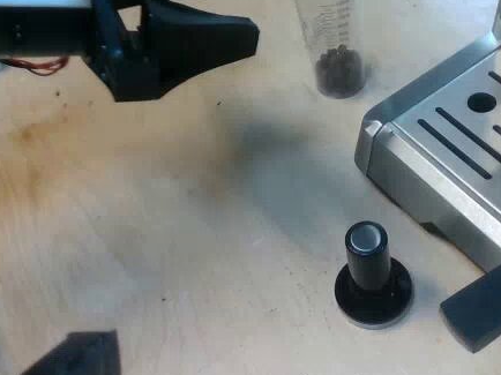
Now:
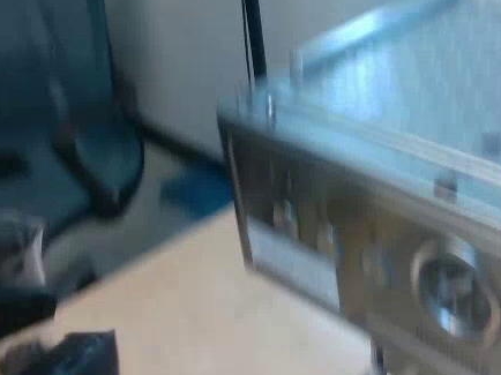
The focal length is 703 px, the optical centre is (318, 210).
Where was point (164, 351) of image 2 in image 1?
[263, 4]
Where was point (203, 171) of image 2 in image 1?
out of view
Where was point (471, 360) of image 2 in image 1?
out of view
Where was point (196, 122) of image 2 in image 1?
out of view
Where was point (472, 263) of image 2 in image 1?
out of view
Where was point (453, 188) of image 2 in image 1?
out of view
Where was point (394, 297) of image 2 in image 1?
out of view
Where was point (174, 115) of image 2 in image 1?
out of view
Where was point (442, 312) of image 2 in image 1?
out of view
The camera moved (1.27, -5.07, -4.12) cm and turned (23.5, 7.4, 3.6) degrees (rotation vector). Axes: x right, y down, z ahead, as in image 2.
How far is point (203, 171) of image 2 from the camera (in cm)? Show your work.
Match in image 1: out of view, so can't triangulate
Estimated depth ~ 241.9 cm
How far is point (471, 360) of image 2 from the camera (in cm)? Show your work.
Match in image 1: out of view, so can't triangulate
Estimated depth ~ 30.0 cm
